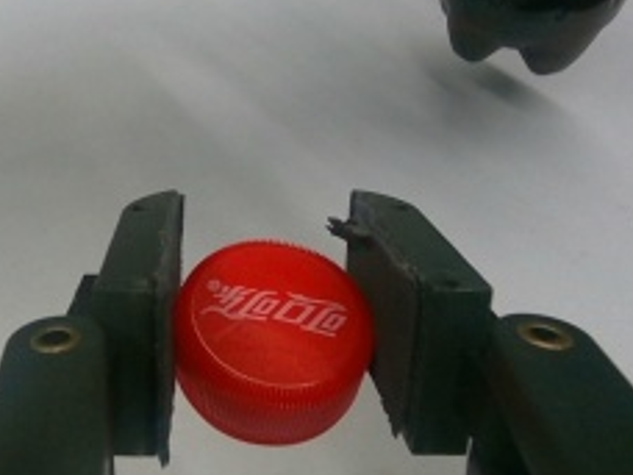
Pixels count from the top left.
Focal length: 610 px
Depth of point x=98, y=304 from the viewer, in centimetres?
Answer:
6.9
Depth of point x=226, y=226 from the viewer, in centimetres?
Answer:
22.9
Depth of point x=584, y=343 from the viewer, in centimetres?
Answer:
7.4
